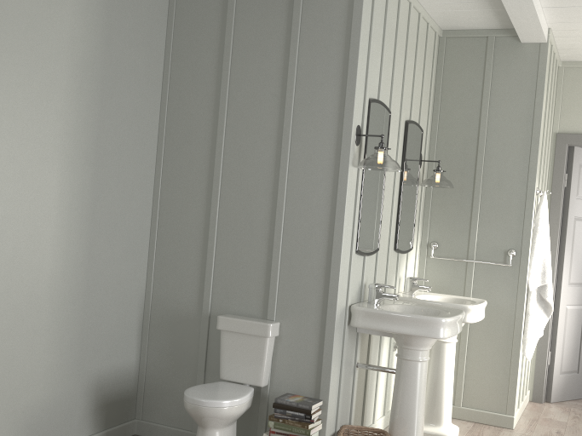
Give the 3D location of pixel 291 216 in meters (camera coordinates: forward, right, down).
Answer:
(4.02, 0.00, -0.01)

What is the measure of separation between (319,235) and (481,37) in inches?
91.8

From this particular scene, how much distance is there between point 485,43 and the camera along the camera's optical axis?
539 cm

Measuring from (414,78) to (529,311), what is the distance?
184cm

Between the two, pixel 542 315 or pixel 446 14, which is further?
pixel 542 315

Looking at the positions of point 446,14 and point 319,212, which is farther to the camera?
point 446,14

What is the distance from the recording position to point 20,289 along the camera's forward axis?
3428 millimetres

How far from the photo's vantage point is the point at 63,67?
3.58m

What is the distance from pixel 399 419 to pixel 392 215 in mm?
1273

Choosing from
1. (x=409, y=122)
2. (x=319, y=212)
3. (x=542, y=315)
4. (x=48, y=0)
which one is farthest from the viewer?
(x=542, y=315)

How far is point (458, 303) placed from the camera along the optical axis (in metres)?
5.08

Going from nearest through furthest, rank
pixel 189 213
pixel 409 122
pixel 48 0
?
pixel 48 0
pixel 189 213
pixel 409 122

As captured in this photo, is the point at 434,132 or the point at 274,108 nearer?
the point at 274,108

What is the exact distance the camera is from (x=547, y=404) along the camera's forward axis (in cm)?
612

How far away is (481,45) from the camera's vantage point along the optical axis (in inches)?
212

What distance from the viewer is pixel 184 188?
4.29 metres

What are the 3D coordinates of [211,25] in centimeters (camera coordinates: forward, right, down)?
(424, -44, -108)

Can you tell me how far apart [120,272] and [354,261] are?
4.20 feet

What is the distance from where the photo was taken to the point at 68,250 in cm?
372

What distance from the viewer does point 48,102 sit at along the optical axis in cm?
351

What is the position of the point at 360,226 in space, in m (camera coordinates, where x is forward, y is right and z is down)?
(4.09, 0.37, 0.04)

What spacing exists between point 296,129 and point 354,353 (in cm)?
131

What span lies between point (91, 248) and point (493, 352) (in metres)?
2.95
